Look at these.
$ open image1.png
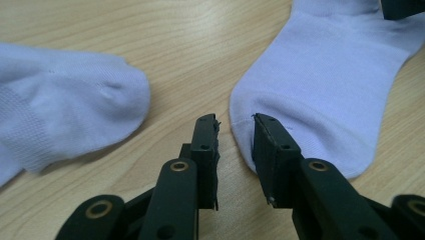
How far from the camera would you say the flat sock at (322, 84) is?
about 12.5 cm
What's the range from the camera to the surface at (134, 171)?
about 10.7 cm
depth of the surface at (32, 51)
about 11.9 cm
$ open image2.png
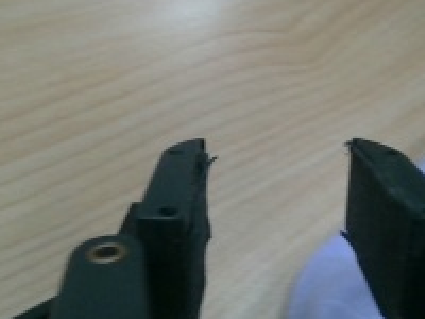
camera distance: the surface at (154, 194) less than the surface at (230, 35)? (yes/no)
yes
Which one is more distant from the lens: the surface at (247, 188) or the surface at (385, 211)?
the surface at (247, 188)
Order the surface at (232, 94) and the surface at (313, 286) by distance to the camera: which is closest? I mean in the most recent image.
the surface at (313, 286)
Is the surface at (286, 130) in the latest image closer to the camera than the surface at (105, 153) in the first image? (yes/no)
no
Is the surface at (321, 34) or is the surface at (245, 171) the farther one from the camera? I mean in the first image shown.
the surface at (321, 34)
